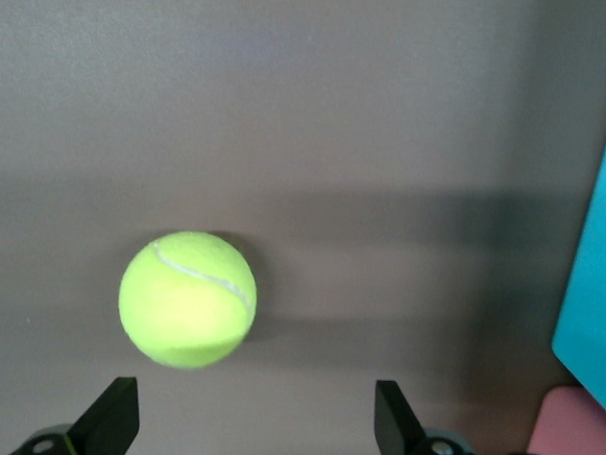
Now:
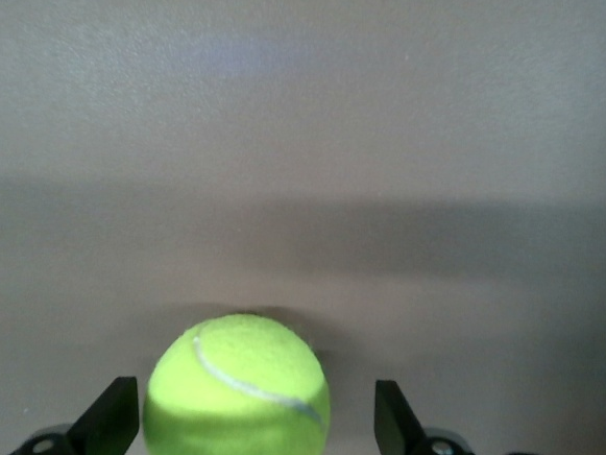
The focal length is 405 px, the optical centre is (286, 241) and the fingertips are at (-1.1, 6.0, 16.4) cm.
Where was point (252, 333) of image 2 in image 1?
[196, 239]
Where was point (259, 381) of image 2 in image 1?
[199, 267]
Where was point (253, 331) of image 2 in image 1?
[197, 238]
